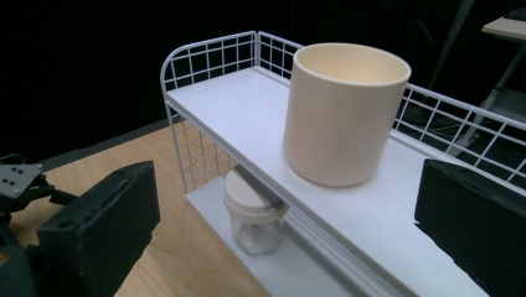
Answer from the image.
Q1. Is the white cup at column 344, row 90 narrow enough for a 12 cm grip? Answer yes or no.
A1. Yes.

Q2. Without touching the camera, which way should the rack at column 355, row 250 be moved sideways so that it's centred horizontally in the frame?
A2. Left.

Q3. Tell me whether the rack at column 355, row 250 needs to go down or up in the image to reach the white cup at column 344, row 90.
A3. Up.

